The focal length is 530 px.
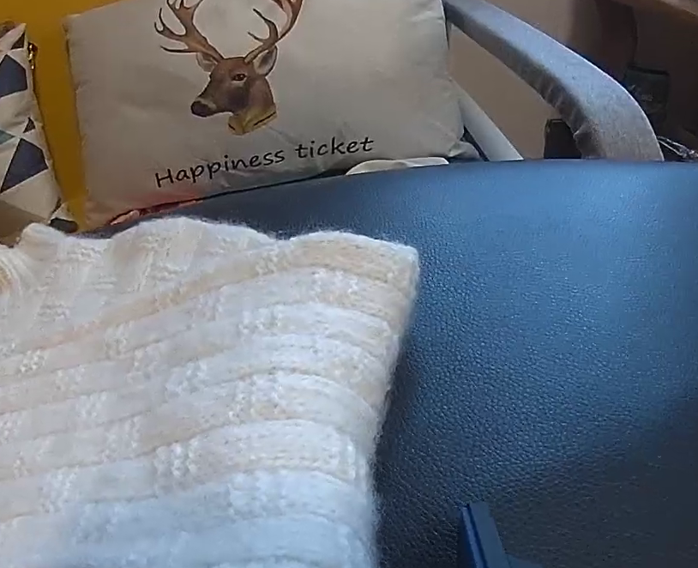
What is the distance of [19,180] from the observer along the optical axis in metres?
0.64

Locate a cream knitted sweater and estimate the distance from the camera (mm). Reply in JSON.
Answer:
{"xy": [64, 377], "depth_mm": 164}

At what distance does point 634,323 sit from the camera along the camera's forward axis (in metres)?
0.18

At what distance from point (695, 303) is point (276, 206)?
0.666 feet

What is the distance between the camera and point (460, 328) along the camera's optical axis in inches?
7.27

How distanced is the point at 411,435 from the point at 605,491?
2.39 inches

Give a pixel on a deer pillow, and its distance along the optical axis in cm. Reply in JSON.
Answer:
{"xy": [270, 68], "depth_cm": 59.0}

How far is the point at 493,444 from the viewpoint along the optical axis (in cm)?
14.6

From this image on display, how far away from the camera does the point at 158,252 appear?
218mm

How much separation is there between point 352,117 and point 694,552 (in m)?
0.59

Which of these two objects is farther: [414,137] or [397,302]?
[414,137]

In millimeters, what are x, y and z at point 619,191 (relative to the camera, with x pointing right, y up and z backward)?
(140, 53, -250)

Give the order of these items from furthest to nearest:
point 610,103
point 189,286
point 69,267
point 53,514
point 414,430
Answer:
point 610,103, point 69,267, point 189,286, point 414,430, point 53,514

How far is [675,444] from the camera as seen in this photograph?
13.5 centimetres

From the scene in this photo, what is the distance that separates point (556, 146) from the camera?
3.672 feet

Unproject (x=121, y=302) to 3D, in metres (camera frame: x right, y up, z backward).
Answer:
(-0.089, -0.004, -0.194)

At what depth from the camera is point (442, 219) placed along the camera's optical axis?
0.24 metres

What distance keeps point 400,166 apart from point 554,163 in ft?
1.21

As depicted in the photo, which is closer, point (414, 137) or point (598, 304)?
point (598, 304)
